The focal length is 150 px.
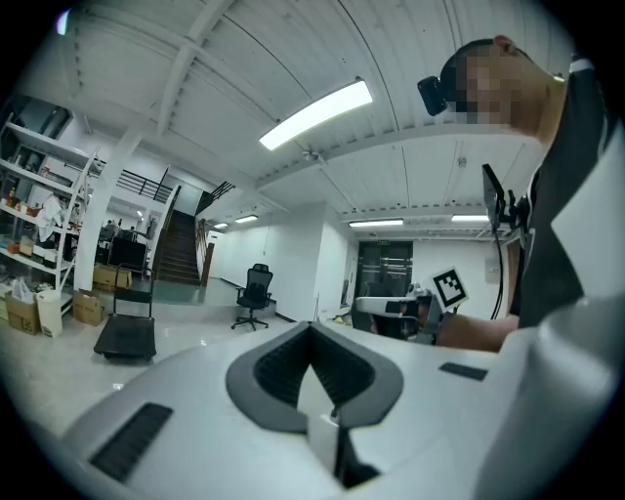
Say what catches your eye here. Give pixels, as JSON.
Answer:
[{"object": "cart", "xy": [125, 336]}]

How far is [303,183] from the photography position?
2775 mm

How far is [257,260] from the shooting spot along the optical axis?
171.62 inches

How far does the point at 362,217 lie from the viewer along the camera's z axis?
3.530m

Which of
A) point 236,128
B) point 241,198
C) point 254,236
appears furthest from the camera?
point 254,236

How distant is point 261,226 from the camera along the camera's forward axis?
4630 mm

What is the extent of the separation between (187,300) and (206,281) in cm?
171.1

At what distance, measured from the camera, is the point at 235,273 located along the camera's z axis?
16.351 feet

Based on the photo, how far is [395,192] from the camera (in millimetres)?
2499

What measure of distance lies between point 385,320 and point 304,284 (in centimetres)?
303.0

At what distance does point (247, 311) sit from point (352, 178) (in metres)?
3.287

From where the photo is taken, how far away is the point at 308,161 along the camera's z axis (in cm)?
204.8

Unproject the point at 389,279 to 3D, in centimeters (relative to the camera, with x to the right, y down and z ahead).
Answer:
(261.8, 97.4, 452.1)

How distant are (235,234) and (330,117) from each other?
557.8cm

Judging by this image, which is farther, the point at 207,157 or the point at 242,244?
the point at 242,244

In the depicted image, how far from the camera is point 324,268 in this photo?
332.7cm

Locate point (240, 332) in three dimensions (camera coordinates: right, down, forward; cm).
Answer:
(-115.8, 136.4, 213.5)
